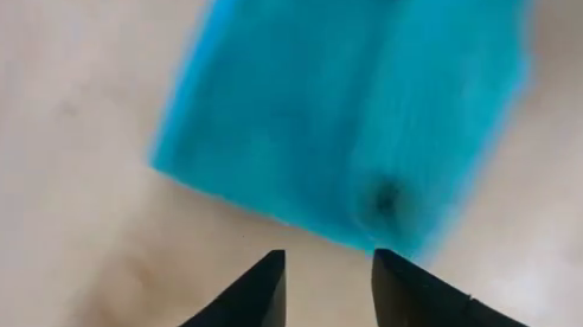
[INFO] EE-frame delta to the teal towel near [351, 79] (cm): 1.0 to the right, then 5.0 up, then 3.9 forward
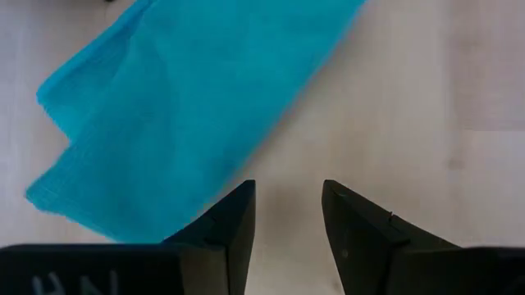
[INFO] EE-frame delta to the teal towel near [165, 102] (cm): 5.8 to the left, then 3.4 up, then 3.1 forward
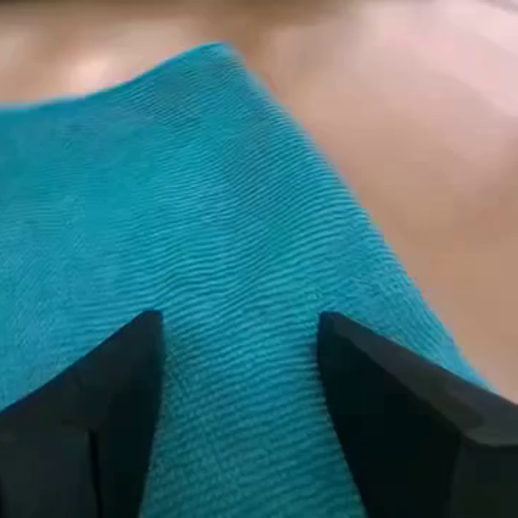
[INFO] EE-frame delta to the teal towel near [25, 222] (cm): 6.3 to the left, then 1.7 up, then 4.1 forward
